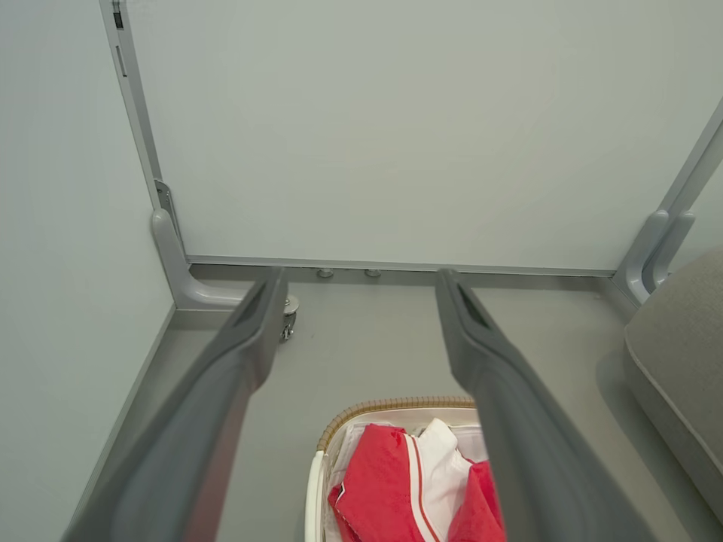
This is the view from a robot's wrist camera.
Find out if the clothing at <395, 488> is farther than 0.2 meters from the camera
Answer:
yes
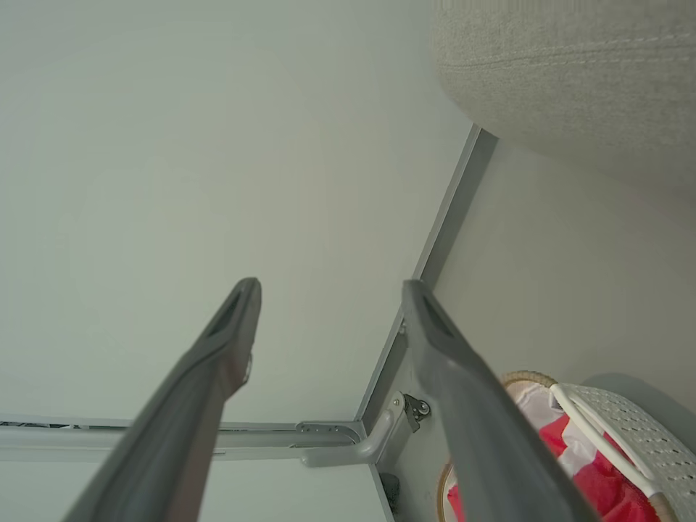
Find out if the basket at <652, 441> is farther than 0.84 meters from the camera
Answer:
no
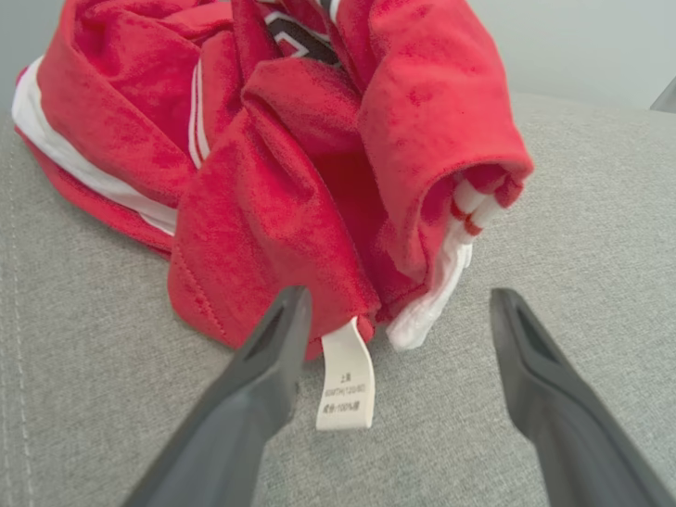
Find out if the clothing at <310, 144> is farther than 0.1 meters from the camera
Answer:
yes
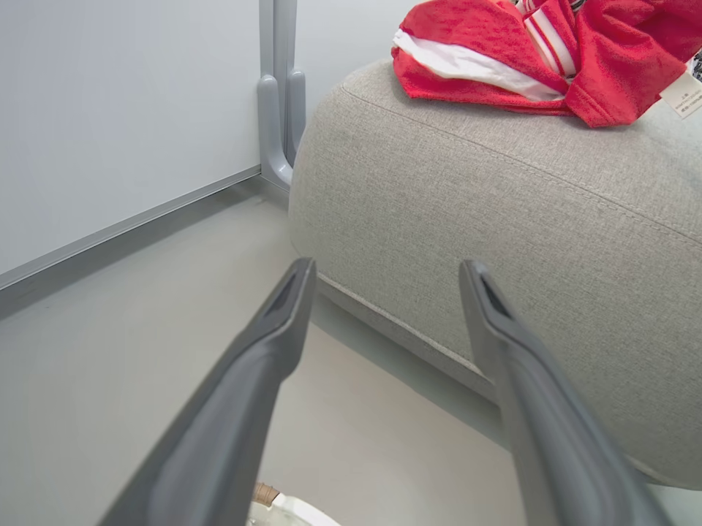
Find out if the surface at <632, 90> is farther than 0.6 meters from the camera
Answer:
no
